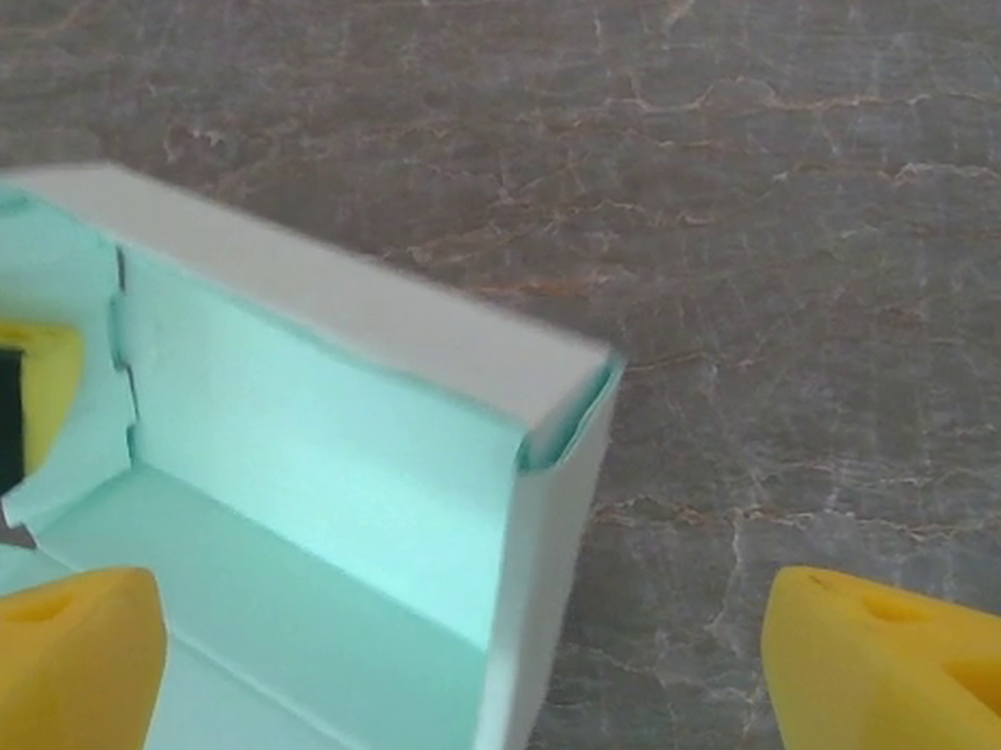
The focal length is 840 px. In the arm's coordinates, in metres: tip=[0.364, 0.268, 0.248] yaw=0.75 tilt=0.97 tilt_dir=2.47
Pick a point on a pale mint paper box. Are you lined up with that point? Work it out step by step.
Pale mint paper box: pixel (344, 456)
Spot straight below the gripper: (611, 703)
Offset right in the image ≈ -0.055 m
Offset up in the image ≈ 0.053 m
Image right, in the arm's axes = (cos(yaw), sin(yaw)) = (cos(0.75), sin(0.75)) = (0.732, 0.682)
Image up, in the arm's axes = (-sin(yaw), cos(yaw)) = (-0.682, 0.732)
Move = offset right × image right + offset up × image up = -0.055 × (0.732, 0.682) + 0.053 × (-0.682, 0.732) = (-0.076, 0.001) m
Goal = tip + move = (0.364, 0.268) + (-0.076, 0.001) = (0.288, 0.269) m
Length of the move = √((-0.076)² + 0.001²) = 0.076 m
Lined up (within 0.02 m)? 0.076 ≥ 0.02, so no
